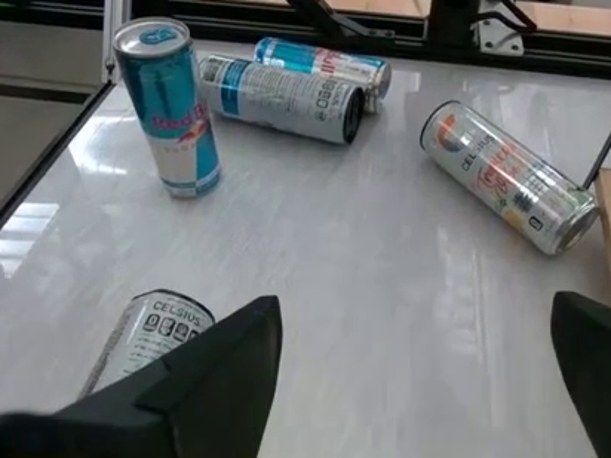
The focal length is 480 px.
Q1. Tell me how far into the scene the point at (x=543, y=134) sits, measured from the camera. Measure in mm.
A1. Approx. 466 mm

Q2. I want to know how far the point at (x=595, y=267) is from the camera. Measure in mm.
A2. Approx. 356 mm

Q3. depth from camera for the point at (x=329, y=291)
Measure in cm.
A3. Approx. 36.2 cm

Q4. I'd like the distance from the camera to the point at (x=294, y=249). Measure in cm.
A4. Approx. 39.1 cm

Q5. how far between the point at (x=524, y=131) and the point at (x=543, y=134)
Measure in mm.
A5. Approx. 20 mm

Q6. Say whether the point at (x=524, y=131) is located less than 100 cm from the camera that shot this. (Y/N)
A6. Y

